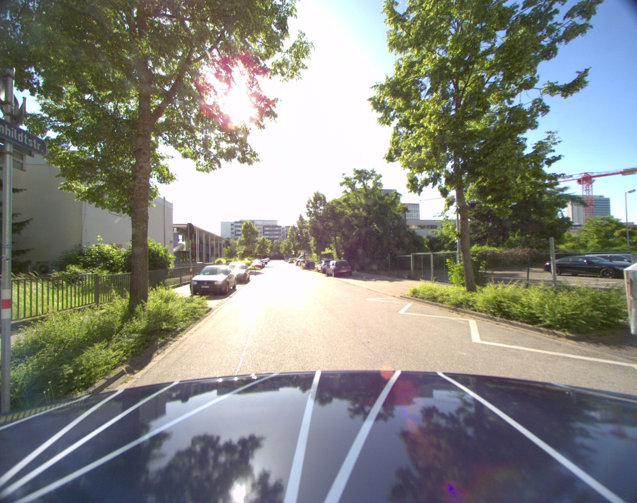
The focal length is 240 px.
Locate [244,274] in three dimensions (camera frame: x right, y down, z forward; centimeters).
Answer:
(-552, 175, 1768)

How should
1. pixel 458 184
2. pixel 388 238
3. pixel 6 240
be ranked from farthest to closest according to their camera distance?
pixel 388 238 → pixel 6 240 → pixel 458 184

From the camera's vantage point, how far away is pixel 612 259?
657cm

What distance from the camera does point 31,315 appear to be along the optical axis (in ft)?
22.1

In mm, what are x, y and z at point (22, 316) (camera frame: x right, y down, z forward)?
(-7582, 1684, 6088)

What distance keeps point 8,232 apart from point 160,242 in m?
12.4

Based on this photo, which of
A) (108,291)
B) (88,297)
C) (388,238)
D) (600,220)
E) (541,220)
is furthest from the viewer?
(600,220)

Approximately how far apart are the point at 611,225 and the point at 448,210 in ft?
193

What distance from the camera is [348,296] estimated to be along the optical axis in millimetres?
11074

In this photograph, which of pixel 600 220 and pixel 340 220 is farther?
pixel 600 220

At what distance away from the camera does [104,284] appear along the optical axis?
10.1 m

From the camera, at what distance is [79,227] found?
13.9 metres

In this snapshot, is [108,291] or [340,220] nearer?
[108,291]

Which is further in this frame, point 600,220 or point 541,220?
point 600,220

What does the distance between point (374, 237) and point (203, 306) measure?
72.5 feet

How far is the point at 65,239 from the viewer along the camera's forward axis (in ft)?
45.0

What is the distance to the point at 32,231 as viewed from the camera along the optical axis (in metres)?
13.4

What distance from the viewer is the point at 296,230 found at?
144ft

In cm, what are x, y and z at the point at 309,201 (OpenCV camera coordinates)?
(-110, -635, 3021)

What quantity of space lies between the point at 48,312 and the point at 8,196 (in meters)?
12.4

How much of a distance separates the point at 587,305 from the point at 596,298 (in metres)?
1.05

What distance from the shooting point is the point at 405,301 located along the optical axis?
366 inches

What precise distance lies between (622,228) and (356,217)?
174 feet
